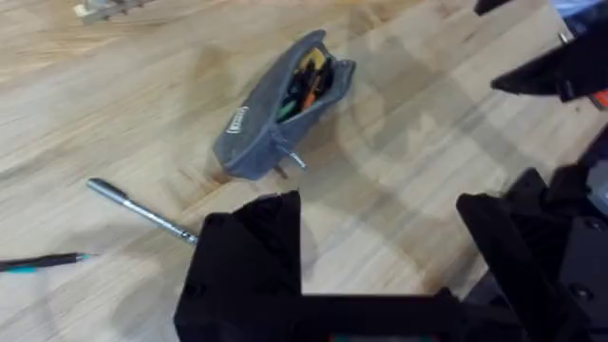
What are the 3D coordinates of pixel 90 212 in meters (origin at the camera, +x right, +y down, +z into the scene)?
(-0.239, 0.043, 0.392)

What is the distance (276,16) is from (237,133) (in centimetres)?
23.5

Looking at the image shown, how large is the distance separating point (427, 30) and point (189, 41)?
1.450ft

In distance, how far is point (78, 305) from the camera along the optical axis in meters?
0.370

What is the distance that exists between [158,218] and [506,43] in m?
0.770

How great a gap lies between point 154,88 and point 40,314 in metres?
0.282

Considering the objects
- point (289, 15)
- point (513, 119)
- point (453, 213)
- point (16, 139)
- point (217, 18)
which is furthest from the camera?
point (513, 119)

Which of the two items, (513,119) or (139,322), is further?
(513,119)

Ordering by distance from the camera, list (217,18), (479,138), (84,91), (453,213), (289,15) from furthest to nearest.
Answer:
(479,138), (453,213), (289,15), (217,18), (84,91)

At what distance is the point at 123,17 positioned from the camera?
45.1 cm

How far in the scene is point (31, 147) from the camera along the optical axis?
0.384 meters

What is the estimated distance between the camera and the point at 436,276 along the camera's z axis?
0.548 m

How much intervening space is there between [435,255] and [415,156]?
0.539 ft

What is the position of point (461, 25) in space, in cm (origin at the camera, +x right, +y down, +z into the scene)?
(32.3, -30.2, 69.9)

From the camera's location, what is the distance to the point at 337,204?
0.511 m

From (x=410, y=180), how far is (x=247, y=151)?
0.981ft

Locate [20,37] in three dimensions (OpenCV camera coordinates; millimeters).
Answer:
(-327, -159, 403)

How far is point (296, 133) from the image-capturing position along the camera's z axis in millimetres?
436

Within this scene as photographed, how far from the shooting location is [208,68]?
18.91 inches

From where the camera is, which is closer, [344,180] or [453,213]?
[344,180]

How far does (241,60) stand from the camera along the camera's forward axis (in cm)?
50.2

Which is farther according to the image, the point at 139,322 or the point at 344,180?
the point at 344,180

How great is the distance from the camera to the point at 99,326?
1.223 ft
